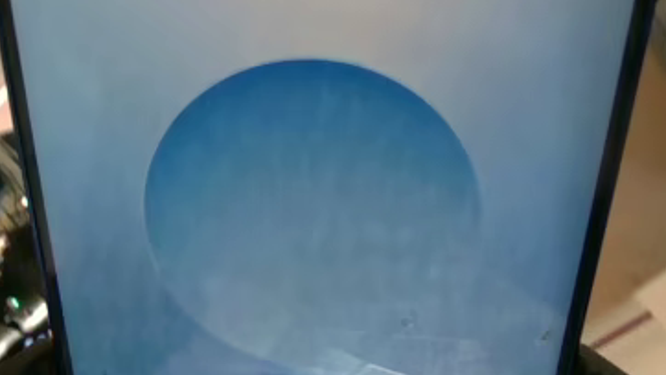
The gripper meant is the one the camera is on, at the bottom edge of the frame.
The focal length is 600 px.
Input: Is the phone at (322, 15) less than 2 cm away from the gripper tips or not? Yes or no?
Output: No
